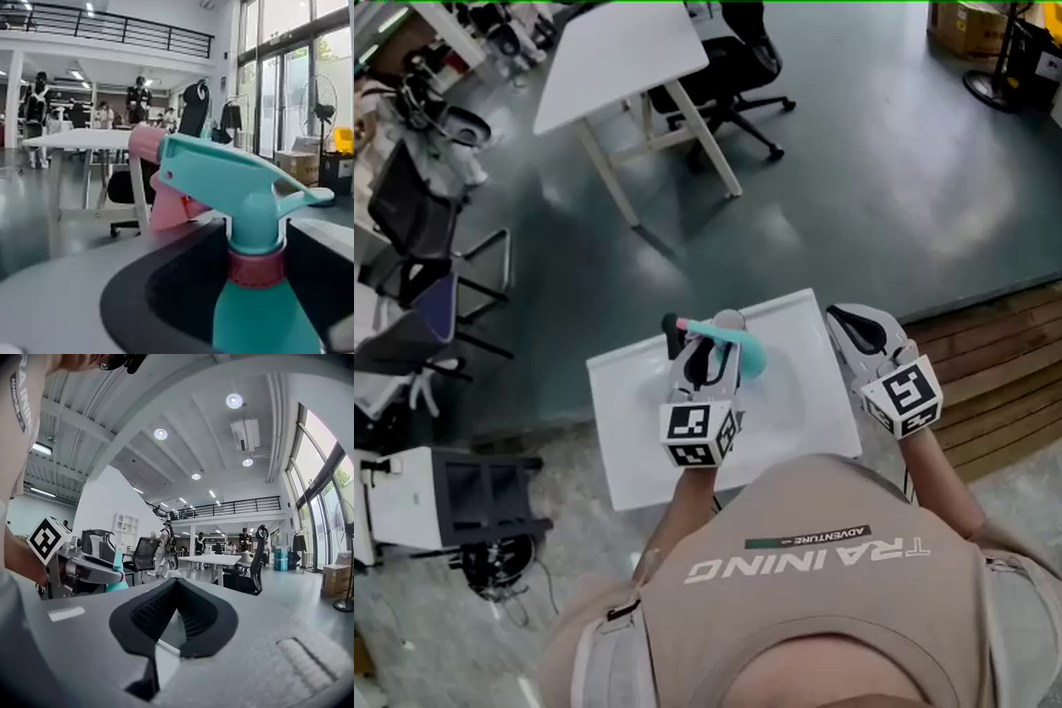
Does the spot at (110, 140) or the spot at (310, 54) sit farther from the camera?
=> the spot at (310, 54)
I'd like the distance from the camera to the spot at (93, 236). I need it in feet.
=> around 5.4 feet
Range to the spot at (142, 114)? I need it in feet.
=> around 12.7 feet
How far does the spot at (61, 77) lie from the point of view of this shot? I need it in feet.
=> around 22.6 feet
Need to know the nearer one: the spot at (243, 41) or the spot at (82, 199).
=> the spot at (82, 199)
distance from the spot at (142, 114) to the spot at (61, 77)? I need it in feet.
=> around 16.3 feet
